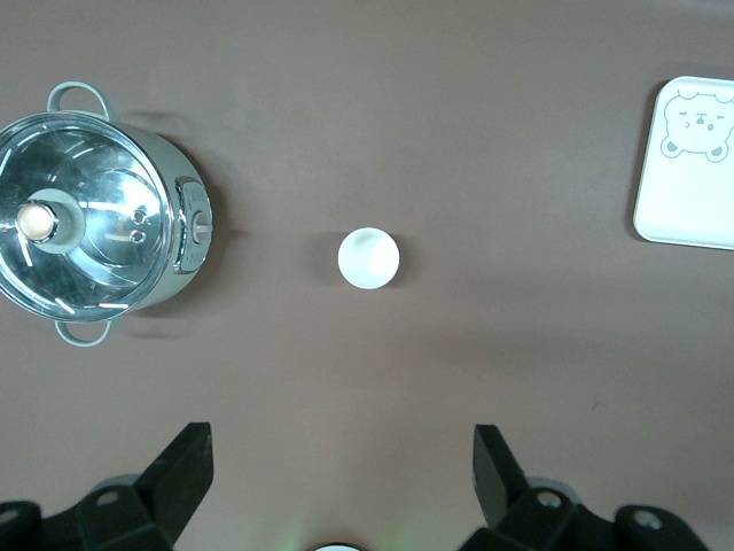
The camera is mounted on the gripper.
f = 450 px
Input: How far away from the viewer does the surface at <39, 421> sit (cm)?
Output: The camera is 69cm from the surface at <39, 421>.
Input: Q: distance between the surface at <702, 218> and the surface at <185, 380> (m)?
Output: About 0.79m apart.
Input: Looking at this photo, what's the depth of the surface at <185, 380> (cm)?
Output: Around 68cm.
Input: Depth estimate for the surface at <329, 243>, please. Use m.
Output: About 0.64m.
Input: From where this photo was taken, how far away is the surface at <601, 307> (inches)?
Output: About 26in from the camera.
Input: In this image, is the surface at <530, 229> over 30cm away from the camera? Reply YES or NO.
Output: YES
